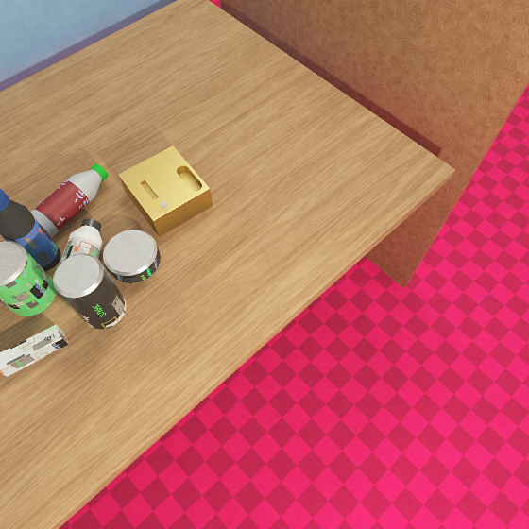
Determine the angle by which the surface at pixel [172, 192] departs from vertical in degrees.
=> 90 deg
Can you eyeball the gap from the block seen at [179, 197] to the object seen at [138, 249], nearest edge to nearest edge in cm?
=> 1.6 centimetres
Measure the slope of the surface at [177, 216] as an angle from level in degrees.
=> 90 deg
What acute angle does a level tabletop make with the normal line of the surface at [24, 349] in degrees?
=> 89 deg
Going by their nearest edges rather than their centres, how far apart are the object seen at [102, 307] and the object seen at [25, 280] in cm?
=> 5.1 centimetres
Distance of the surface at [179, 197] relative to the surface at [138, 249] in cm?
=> 10.9 centimetres
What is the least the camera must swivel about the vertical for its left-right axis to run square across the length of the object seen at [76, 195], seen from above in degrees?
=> 35 deg
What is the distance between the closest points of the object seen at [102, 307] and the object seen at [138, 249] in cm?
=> 1.7 centimetres
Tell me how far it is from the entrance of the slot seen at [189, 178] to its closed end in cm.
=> 1.8 centimetres
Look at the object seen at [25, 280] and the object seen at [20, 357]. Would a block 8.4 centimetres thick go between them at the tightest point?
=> no
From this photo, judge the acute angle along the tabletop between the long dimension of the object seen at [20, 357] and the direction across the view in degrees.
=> 31 deg
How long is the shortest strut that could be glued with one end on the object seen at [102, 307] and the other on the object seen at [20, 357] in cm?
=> 3.5 centimetres
